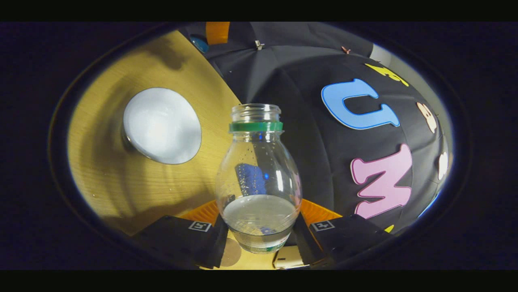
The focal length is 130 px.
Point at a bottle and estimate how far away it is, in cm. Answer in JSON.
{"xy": [257, 179], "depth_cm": 8.3}
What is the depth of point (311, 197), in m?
0.496
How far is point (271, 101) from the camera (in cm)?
60.5
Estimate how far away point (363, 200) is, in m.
0.380
